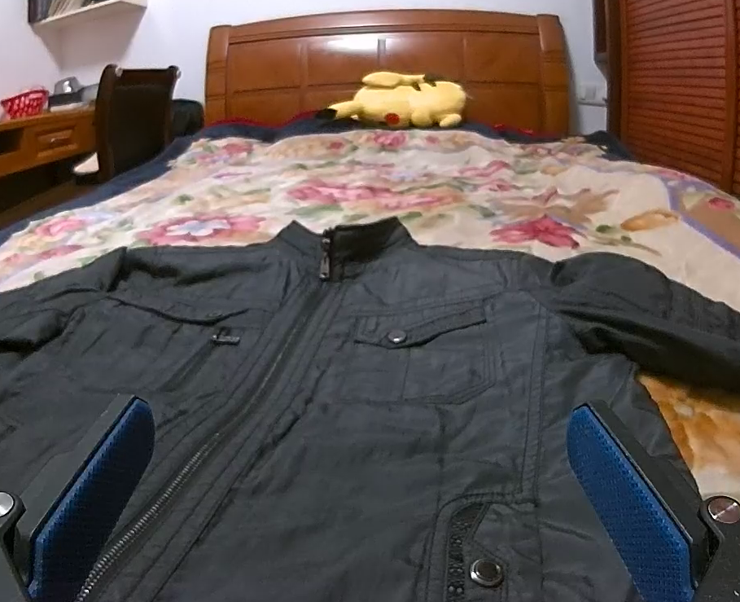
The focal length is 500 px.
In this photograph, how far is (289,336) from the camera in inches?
16.64

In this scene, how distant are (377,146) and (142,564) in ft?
4.815

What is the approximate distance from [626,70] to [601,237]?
43.68 inches

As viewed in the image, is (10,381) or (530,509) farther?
(10,381)

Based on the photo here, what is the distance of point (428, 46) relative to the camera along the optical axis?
1.728 metres

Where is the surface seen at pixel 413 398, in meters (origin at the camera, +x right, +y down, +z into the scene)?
(0.028, 0.064, 0.323)

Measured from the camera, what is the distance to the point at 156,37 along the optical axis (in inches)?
72.86

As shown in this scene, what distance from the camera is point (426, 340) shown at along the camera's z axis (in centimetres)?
39.6

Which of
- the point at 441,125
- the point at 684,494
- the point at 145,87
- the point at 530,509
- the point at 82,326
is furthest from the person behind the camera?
the point at 441,125

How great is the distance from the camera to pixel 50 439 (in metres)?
0.255

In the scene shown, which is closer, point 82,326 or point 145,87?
point 82,326

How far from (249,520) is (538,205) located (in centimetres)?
75.0

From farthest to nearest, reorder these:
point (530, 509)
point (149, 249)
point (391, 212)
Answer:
1. point (391, 212)
2. point (149, 249)
3. point (530, 509)

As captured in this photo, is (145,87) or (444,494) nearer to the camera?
(444,494)

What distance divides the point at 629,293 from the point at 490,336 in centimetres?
12.3

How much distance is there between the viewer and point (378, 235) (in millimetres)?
576

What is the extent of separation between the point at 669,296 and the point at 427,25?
5.613 feet

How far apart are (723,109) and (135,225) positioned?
1.231 metres

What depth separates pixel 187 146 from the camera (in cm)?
159.6

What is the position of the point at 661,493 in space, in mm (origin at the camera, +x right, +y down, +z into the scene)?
(52, 36, 75)

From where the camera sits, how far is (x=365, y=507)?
0.731ft

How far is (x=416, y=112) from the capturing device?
1590 millimetres

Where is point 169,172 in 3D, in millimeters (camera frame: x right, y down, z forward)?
(-582, -366, 1340)
